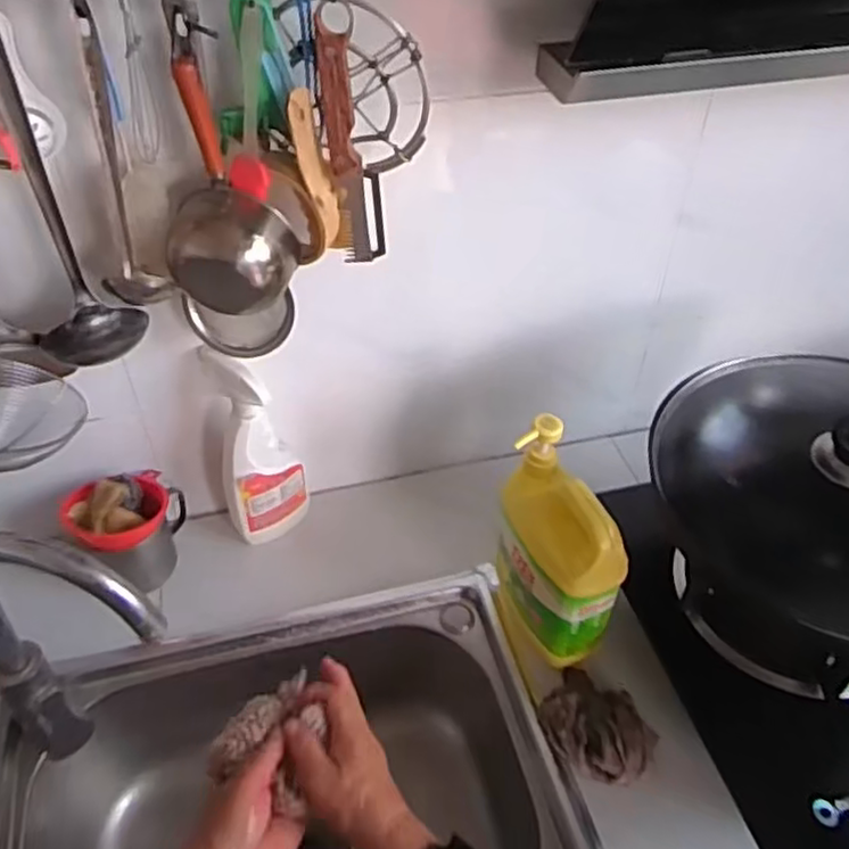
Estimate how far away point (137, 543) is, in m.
0.806
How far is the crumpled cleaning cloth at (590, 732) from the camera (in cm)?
75.5
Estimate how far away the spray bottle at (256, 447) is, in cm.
84.8
